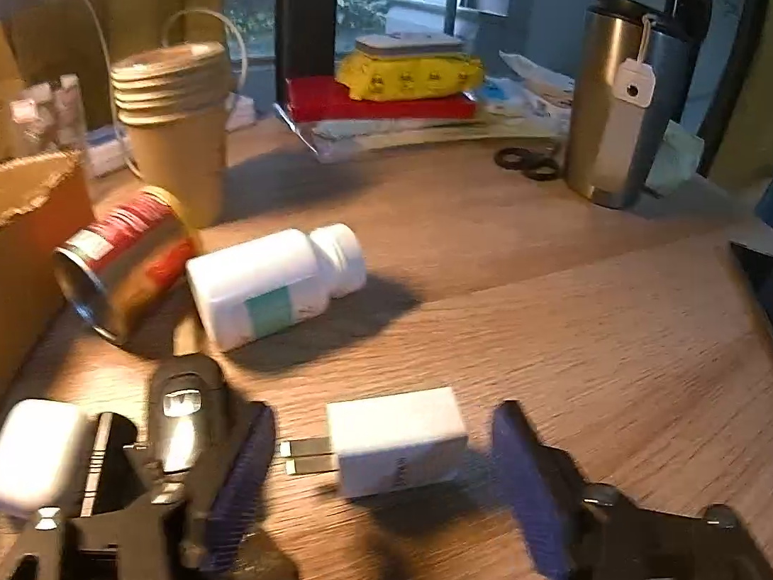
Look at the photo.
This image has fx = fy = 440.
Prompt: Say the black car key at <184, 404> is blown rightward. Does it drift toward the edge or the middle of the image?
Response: the middle

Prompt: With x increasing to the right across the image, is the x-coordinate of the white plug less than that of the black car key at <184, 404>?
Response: no

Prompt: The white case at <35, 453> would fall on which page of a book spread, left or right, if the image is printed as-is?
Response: left

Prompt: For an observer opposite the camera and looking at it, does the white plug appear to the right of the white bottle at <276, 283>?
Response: no

